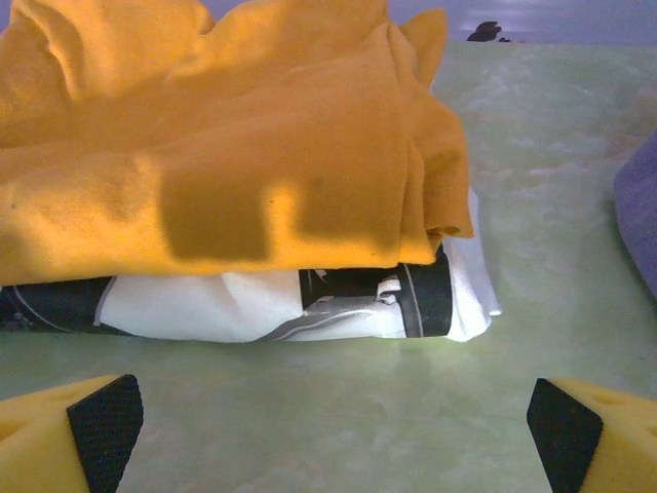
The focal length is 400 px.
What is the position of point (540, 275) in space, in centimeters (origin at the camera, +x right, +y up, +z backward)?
(10.3, -1.4, -19.6)

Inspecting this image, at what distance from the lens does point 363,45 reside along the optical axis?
196mm

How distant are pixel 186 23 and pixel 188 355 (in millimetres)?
180

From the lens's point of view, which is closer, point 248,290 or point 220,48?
point 248,290

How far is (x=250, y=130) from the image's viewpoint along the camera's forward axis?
0.464 ft

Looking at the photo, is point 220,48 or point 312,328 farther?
point 220,48

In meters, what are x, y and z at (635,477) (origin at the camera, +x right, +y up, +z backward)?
(0.051, -0.038, -0.067)

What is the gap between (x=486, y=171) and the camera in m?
0.247

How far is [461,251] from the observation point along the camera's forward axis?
165mm

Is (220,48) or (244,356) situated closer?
(244,356)

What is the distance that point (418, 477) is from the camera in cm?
14.0

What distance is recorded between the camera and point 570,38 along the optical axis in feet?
1.294

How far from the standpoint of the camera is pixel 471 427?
0.492 feet

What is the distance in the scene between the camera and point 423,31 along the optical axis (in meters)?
0.234

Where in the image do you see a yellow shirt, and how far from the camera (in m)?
(236,154), 0.135 m

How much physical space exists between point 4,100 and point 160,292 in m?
0.119

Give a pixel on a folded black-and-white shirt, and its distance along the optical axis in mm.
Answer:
(257, 304), 156 mm

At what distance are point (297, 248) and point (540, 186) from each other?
0.565ft

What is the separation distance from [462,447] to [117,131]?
0.201 m
